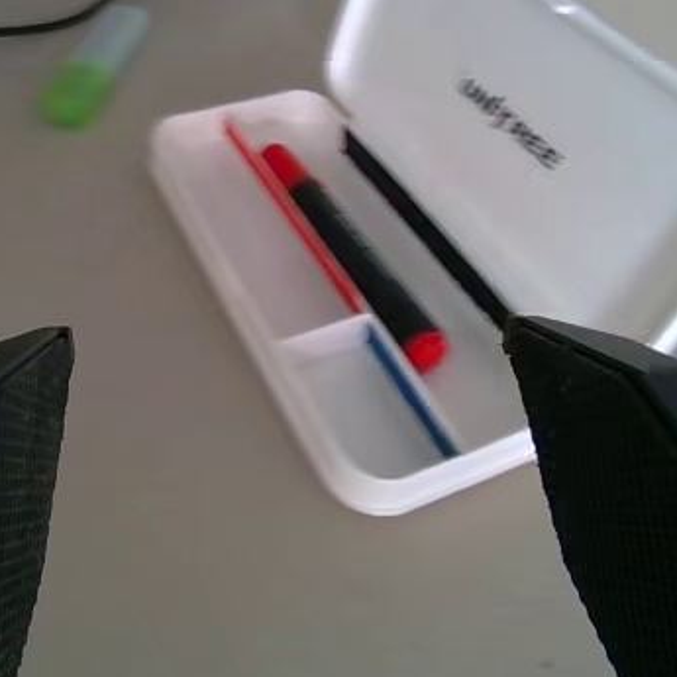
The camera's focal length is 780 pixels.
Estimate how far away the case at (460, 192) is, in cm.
23.3
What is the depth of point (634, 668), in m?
0.07
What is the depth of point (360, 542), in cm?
22.4
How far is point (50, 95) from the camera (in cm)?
36.6
